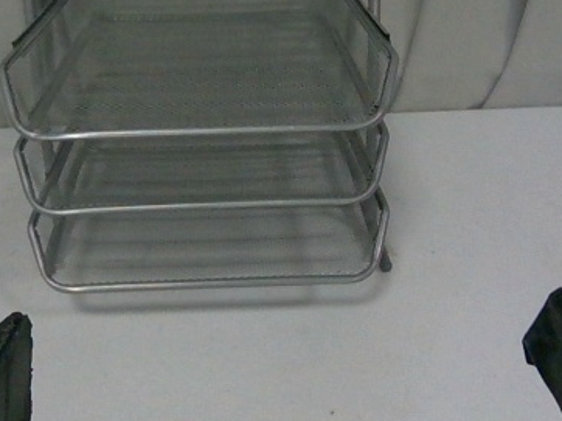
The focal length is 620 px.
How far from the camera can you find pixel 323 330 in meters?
0.471

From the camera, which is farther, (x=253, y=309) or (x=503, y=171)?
(x=503, y=171)

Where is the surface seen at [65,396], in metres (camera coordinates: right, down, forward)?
(-0.143, 0.125, 0.405)

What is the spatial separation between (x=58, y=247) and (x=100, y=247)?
0.036m

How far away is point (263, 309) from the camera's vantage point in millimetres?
484

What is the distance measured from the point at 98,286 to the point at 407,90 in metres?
0.463

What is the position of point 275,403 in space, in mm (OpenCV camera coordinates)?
(-4, 126, 414)

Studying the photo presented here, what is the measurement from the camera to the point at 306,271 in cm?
52.4

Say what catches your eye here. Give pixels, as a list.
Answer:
- rack [201,107]

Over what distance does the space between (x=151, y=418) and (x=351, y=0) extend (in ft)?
1.209

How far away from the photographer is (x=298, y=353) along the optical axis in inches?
17.74

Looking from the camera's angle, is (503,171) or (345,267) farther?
(503,171)

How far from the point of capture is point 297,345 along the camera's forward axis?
45.6 cm

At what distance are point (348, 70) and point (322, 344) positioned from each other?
221 millimetres

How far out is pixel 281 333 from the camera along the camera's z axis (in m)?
0.465

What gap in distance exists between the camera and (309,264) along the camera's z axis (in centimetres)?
52.9

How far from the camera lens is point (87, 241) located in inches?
21.18
